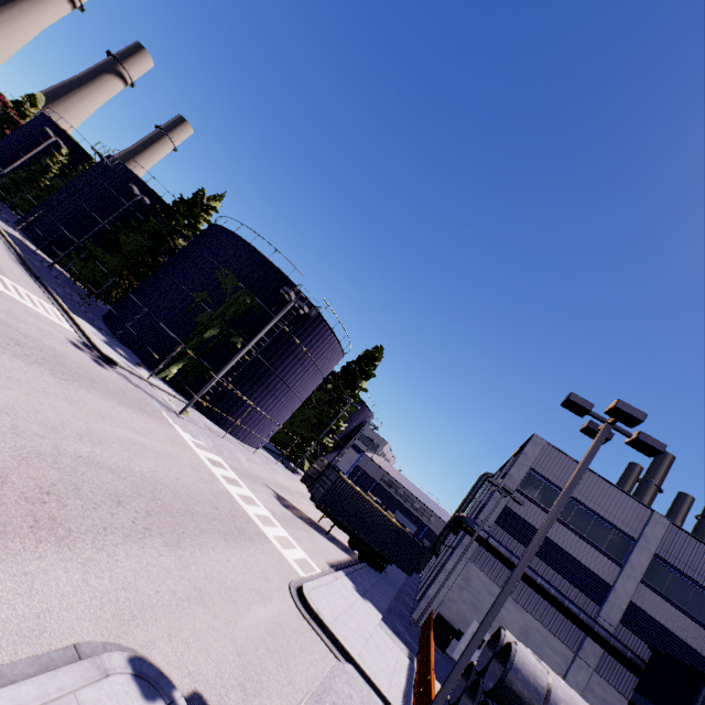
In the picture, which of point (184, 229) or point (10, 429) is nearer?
point (10, 429)

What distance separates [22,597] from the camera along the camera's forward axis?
204 inches

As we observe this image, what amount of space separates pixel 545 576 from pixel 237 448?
2219 cm

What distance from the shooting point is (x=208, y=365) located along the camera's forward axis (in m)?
26.5

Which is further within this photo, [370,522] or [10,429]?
[370,522]

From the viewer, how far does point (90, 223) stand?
3641 centimetres

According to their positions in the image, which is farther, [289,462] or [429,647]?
[289,462]

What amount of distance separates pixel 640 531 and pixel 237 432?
28.9 m

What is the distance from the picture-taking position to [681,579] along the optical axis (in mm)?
21156

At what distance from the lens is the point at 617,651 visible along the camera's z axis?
19.1 meters

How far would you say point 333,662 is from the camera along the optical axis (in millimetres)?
10461

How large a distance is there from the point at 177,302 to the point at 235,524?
1921 cm

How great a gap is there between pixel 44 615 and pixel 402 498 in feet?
231

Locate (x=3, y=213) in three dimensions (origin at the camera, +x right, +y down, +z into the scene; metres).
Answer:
(-37.09, -14.82, 37.50)

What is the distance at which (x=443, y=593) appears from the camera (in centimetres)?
2278

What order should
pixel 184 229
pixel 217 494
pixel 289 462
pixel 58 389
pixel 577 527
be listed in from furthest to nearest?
pixel 289 462 → pixel 184 229 → pixel 577 527 → pixel 217 494 → pixel 58 389

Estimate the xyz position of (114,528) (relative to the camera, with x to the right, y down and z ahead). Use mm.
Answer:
(-5444, 4011, 8047)

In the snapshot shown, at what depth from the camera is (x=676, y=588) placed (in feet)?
68.9

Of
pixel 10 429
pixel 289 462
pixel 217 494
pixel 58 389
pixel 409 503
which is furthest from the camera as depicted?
pixel 409 503

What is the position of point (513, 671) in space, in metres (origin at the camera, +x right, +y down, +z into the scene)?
(5.31, 10.49, 11.59)

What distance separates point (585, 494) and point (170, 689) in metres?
26.7

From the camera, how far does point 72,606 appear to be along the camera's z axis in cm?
565

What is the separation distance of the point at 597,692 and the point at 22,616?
91.5ft
